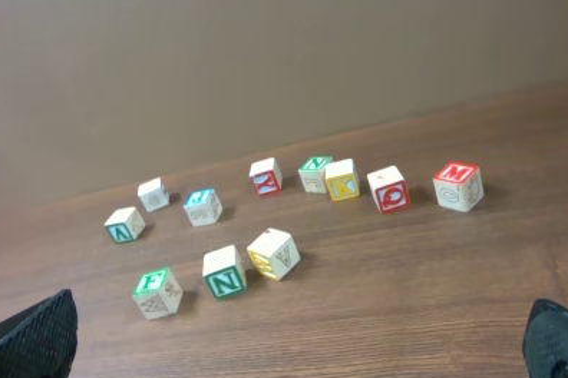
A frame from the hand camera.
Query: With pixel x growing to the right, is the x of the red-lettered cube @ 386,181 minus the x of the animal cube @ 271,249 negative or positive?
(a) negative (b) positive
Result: b
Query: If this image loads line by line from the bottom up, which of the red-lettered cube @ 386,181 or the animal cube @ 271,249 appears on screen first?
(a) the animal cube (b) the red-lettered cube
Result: a
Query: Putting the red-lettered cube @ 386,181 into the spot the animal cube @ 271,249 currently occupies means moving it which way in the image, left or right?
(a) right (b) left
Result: b
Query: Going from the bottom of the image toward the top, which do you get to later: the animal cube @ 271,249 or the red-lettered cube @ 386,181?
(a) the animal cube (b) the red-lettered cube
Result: b
